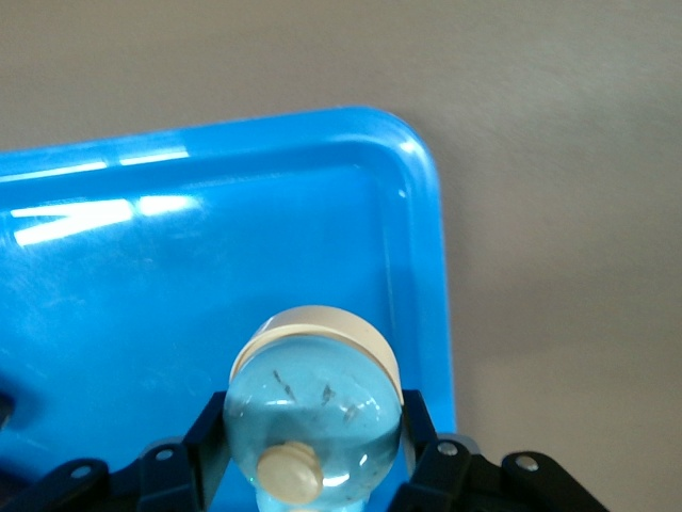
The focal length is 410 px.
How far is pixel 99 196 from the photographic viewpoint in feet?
0.703

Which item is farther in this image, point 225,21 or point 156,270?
point 156,270

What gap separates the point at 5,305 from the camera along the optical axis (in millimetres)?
234

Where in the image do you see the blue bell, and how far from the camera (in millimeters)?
[314, 410], 114 millimeters

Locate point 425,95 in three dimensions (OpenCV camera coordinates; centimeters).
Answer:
(4.0, -7.8, 19.9)

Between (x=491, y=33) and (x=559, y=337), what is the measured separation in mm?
157

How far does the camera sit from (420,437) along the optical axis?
0.397 feet

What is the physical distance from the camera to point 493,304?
0.217m

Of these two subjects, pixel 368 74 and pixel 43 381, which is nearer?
pixel 368 74

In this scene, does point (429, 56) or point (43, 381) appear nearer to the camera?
point (429, 56)

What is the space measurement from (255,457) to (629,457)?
0.729 feet

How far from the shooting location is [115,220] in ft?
0.718

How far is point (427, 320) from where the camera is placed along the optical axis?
189mm

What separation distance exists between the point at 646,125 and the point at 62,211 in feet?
0.982

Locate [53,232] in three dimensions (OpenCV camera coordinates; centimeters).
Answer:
(-15.8, -1.4, 22.3)

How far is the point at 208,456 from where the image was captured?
0.407 ft

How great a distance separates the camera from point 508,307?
21.7 cm

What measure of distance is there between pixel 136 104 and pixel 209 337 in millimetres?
128
